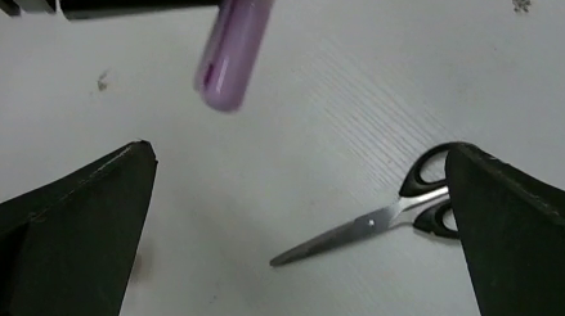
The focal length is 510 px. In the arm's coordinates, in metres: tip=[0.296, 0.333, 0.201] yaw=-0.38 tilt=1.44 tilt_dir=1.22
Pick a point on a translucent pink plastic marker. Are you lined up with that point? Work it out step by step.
Translucent pink plastic marker: at (231, 53)
Where the gripper would land if lowered vertically: (360, 292)
Offset right in the image ≈ -0.026 m
Offset up in the image ≈ 0.047 m
Image right, in the arm's axes = (cos(yaw), sin(yaw)) = (cos(-0.38), sin(-0.38)) = (0.929, -0.371)
Image up, in the arm's axes = (-sin(yaw), cos(yaw)) = (0.371, 0.929)
Move = offset right × image right + offset up × image up = -0.026 × (0.929, -0.371) + 0.047 × (0.371, 0.929) = (-0.007, 0.053) m
Goal = tip + move = (0.296, 0.333) + (-0.007, 0.053) = (0.289, 0.386) m
Length of the move = √((-0.007)² + 0.053²) = 0.053 m
Lined up (within 0.02 m)? 0.053 ≥ 0.02, so no
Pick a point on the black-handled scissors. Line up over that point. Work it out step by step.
Black-handled scissors: at (422, 207)
Where the gripper would land if lowered vertically: (360, 292)
Offset right in the image ≈ 0.043 m
Offset up in the image ≈ 0.051 m
Image right, in the arm's axes = (cos(yaw), sin(yaw)) = (cos(-0.38), sin(-0.38)) = (0.929, -0.371)
Image up, in the arm's axes = (-sin(yaw), cos(yaw)) = (0.371, 0.929)
Move = offset right × image right + offset up × image up = 0.043 × (0.929, -0.371) + 0.051 × (0.371, 0.929) = (0.059, 0.031) m
Goal = tip + move = (0.296, 0.333) + (0.059, 0.031) = (0.355, 0.364) m
Length of the move = √(0.059² + 0.031²) = 0.067 m
Lined up before moving (within 0.02 m)? 0.067 ≥ 0.02, so no
